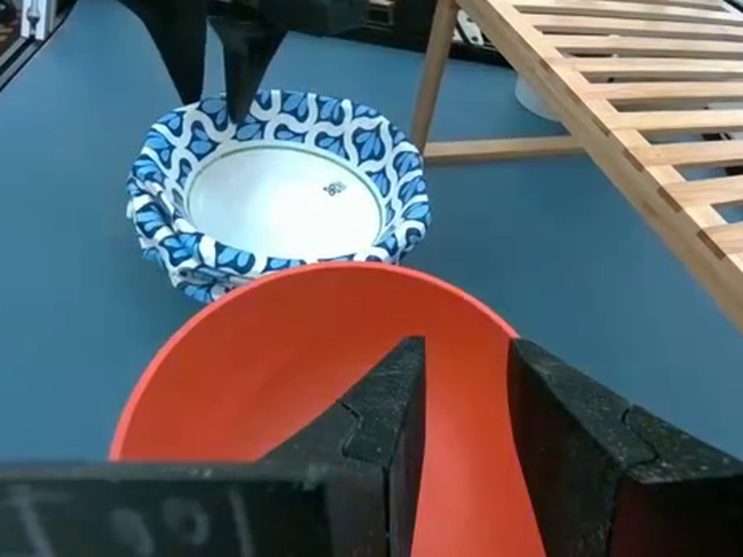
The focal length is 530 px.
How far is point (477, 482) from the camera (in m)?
0.238
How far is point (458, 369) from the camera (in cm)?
23.6
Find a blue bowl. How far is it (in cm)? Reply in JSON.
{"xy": [324, 126], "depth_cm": 38.6}
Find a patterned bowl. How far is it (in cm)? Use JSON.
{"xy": [281, 190], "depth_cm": 37.7}
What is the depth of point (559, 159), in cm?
55.0
